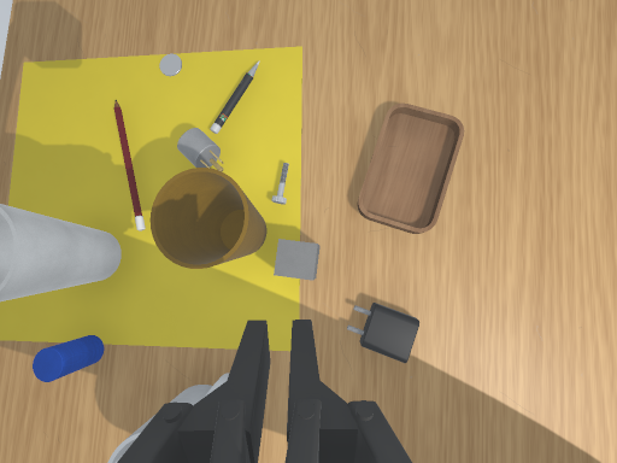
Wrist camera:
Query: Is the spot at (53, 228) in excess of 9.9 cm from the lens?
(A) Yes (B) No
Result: A
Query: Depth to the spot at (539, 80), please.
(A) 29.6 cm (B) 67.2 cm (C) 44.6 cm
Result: A
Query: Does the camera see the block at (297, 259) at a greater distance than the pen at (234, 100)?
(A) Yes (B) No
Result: B
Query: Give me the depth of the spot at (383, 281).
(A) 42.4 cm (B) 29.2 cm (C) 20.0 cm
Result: B
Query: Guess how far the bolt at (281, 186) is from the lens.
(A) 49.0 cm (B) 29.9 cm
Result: B
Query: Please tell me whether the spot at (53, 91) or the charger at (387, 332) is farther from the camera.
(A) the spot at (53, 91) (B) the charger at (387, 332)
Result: A
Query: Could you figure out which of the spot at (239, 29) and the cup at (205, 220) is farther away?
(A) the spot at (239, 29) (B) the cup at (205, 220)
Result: A
